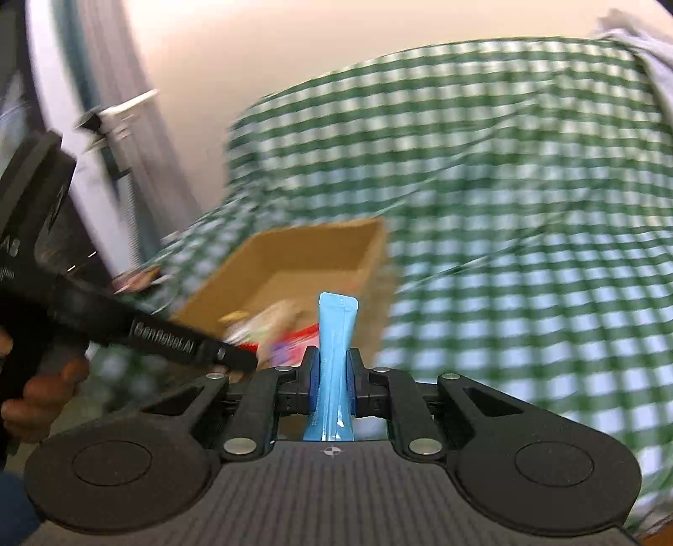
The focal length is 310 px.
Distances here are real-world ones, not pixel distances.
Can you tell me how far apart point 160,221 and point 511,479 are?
1121 mm

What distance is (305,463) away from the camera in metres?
0.052

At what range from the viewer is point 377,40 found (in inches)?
25.62

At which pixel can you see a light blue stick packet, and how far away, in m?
(336, 336), 0.133 m

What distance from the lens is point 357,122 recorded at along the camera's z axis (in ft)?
2.221

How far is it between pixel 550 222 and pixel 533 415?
1.996 feet

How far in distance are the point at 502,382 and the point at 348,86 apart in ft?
2.277

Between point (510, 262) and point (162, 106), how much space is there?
1270mm

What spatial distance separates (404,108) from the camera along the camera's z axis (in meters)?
0.626

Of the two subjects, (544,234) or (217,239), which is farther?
(217,239)

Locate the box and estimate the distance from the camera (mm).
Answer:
(324, 251), 608 mm

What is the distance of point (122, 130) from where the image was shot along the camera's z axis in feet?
2.386

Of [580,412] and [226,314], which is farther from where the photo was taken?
[226,314]

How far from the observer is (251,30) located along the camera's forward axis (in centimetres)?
71.8

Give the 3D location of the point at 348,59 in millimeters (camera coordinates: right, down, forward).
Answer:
(42, -606, 706)

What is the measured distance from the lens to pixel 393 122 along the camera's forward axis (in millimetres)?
647

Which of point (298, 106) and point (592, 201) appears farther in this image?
point (298, 106)

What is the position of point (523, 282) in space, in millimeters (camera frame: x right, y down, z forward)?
(318, 2, 459)

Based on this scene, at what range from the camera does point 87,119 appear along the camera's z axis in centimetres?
59.9
